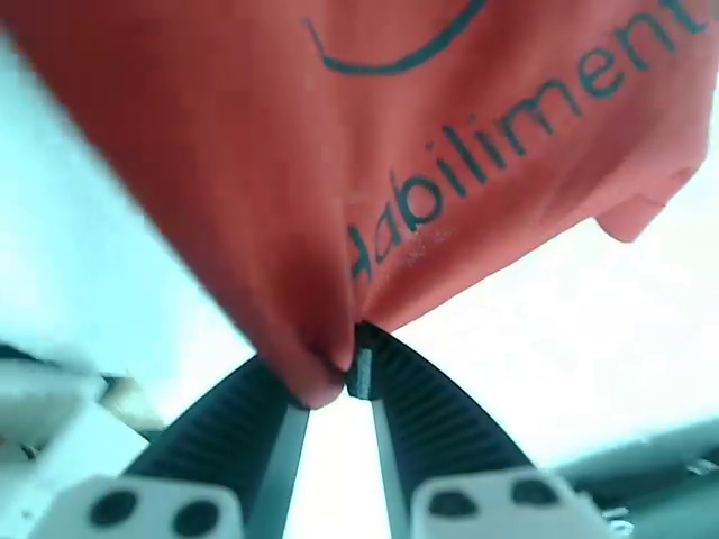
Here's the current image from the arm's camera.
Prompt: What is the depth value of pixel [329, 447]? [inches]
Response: 10.3 inches

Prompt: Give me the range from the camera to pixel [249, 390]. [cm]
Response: 10.8 centimeters

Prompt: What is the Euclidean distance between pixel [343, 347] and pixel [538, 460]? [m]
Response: 0.179 meters

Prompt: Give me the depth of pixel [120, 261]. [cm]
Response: 21.5 centimeters

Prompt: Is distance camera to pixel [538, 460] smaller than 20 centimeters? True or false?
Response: False

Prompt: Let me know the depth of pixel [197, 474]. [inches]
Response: 3.3 inches

